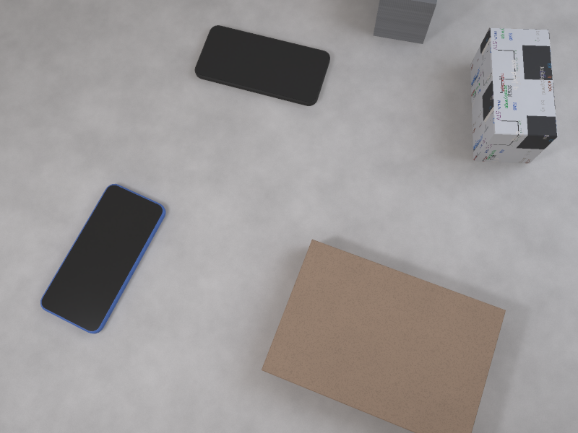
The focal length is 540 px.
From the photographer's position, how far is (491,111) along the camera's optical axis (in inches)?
21.68

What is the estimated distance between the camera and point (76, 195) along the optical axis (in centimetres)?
61.6

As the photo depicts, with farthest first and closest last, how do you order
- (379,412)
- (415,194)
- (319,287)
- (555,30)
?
(555,30) → (415,194) → (319,287) → (379,412)

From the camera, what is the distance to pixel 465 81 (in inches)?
25.06

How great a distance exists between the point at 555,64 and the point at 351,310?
0.39 meters

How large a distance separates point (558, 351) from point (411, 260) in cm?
17.2

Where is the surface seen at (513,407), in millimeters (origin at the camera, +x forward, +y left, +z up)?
(534, -223, -190)

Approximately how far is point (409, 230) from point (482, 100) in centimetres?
16.2

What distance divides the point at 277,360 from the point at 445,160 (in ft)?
0.95

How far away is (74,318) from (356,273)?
300 mm

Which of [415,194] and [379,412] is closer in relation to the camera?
[379,412]

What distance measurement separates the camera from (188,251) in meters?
0.59

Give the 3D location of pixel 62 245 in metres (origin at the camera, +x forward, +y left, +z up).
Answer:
(0.600, 0.253, -0.032)

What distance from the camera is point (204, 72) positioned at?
64.5cm

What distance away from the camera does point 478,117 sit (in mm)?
596

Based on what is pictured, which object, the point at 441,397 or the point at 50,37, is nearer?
the point at 441,397

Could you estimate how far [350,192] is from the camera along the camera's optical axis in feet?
1.98

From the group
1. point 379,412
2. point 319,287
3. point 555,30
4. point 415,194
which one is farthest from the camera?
point 555,30

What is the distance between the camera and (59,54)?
0.67 meters

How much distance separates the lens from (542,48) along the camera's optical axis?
0.56m

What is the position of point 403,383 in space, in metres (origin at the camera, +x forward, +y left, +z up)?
(0.516, -0.110, -0.161)

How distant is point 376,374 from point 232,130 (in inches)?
12.41
